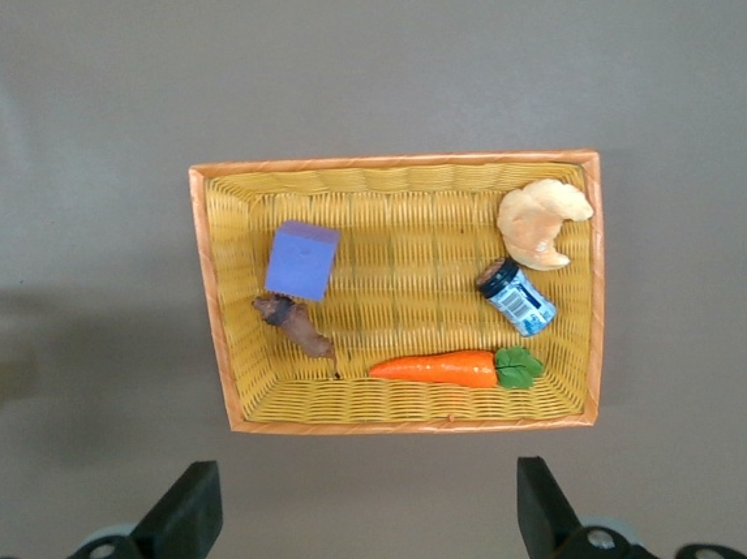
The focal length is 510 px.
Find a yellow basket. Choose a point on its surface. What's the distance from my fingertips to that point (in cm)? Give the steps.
Where the fingertips would meet: pixel (371, 465), depth ≈ 16.4 cm
Yellow basket: pixel (411, 215), depth ≈ 54.7 cm
Ahead = object depth - fingertip depth = 54.7 - 16.4 = 38.3 cm
Right of the fingertips ≈ 1.8 cm
Down from the fingertips ≈ -13.2 cm
Straight-line distance = √(ahead² + right² + down²) = √(38.3² + 1.8² + (-13.2)²) = 40.6 cm
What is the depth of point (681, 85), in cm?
51.5
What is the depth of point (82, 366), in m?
0.598
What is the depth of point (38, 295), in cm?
58.2
